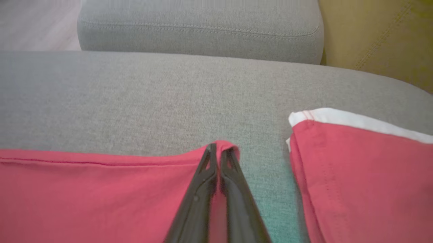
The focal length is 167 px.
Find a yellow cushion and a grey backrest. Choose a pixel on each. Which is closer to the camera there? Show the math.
Yellow cushion: pixel (381, 33), depth ≈ 26.0 cm
Grey backrest: pixel (203, 30), depth ≈ 30.7 cm
Comparison: 26.0 < 30.7
Closer: yellow cushion
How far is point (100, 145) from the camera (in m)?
0.143
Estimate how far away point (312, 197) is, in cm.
10.5
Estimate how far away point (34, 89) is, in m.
0.181
